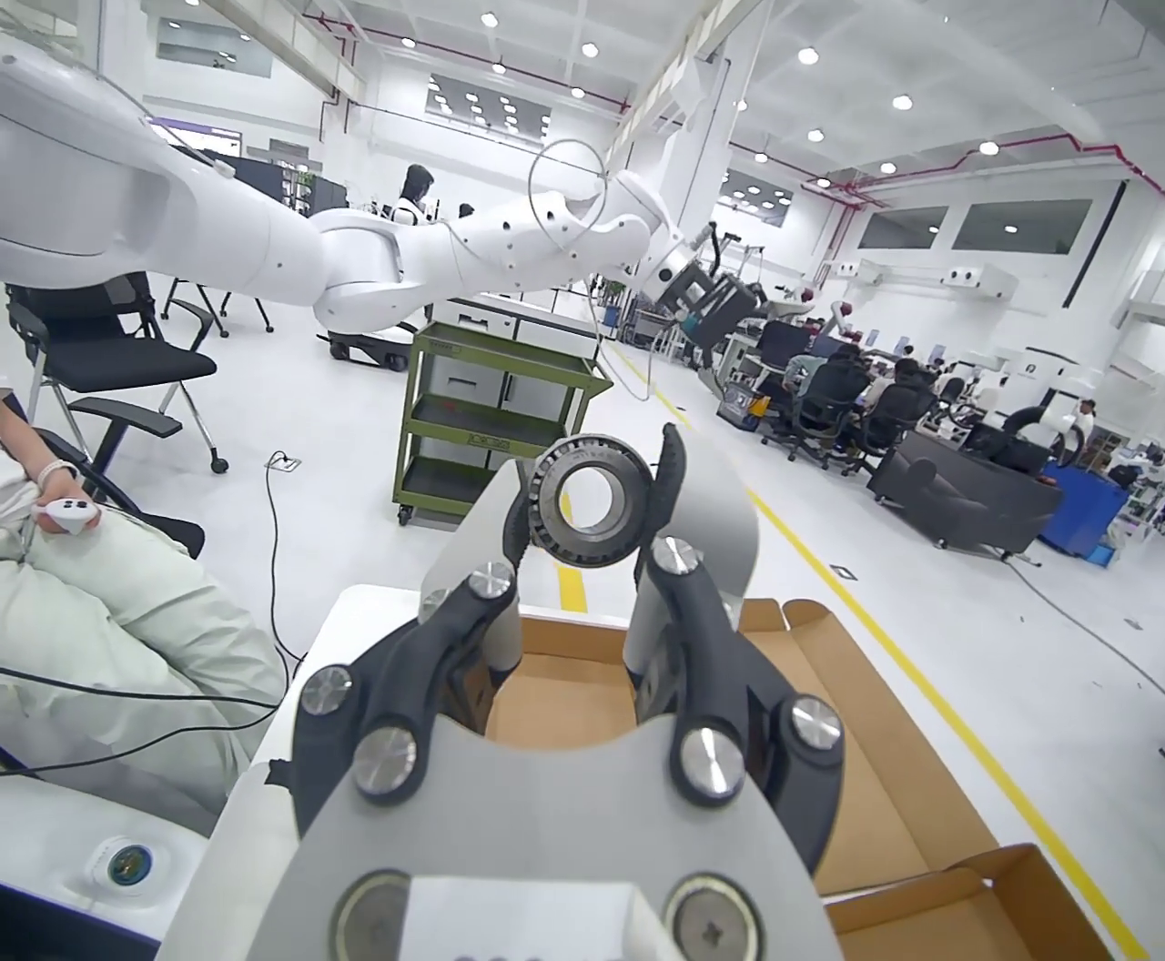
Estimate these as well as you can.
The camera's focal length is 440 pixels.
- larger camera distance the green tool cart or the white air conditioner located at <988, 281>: the white air conditioner
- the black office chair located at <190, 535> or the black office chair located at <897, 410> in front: the black office chair located at <190, 535>
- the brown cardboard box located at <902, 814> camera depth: 15 inches
